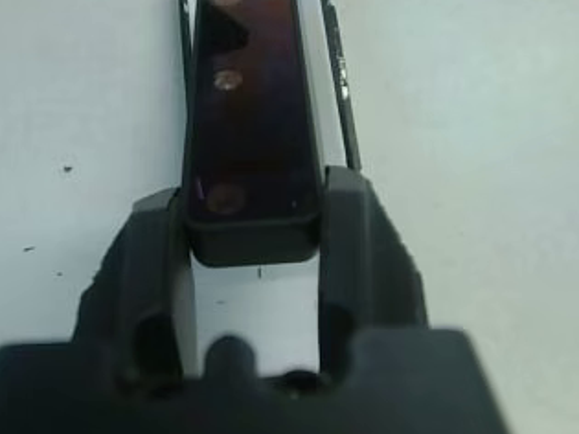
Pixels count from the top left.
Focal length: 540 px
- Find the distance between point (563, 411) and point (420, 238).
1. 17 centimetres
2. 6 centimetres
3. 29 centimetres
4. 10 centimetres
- 2
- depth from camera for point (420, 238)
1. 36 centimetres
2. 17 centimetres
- 2
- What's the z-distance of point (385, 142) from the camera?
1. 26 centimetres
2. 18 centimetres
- 2
